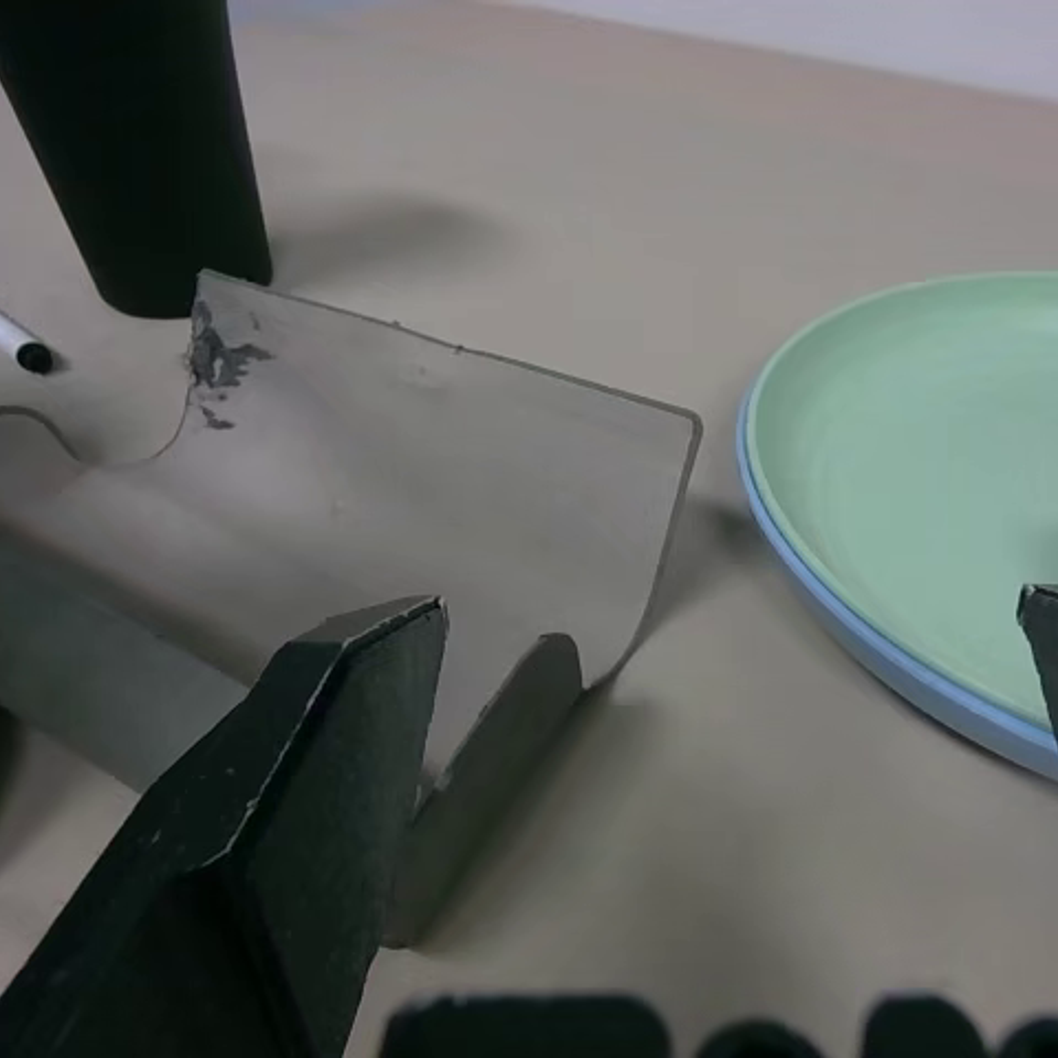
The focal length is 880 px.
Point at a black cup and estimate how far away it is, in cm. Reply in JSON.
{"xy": [122, 87], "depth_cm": 24.3}
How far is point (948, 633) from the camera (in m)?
0.185
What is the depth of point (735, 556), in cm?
20.9
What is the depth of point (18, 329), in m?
0.273
